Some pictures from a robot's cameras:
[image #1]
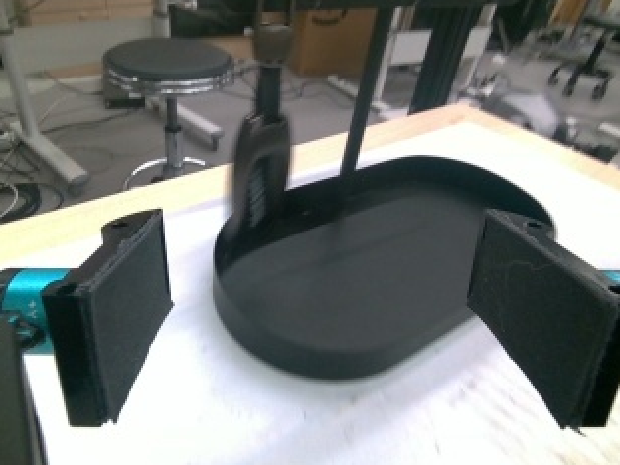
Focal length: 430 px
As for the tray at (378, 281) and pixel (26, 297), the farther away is the tray at (378, 281).
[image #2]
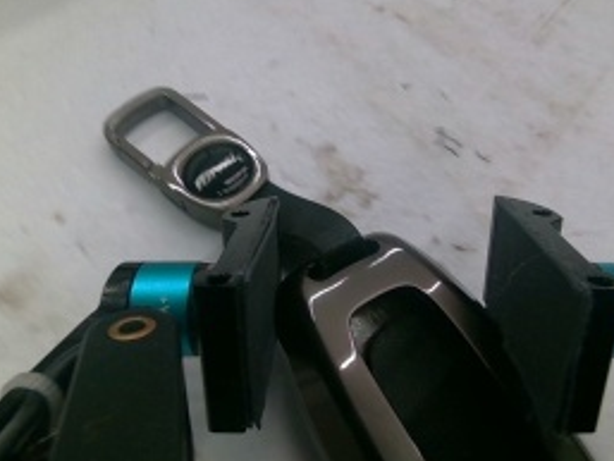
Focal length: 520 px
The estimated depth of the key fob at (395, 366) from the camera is 8.6 cm.
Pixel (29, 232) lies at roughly 12.0 cm from the camera.
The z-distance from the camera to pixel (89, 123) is 13.4 cm.
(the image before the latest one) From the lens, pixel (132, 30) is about 159.0 cm away.
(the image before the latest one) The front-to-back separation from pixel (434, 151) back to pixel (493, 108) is 141.0 cm.
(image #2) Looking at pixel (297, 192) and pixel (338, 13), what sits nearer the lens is pixel (297, 192).
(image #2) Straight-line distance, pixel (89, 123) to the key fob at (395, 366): 9.8 cm.
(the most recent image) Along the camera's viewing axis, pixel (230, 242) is 8.3 cm out.
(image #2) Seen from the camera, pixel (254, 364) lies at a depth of 7.8 cm.
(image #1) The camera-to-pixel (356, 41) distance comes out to 254.7 cm.
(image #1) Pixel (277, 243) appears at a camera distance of 34.1 cm.
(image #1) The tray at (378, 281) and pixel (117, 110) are 193.2 cm apart.
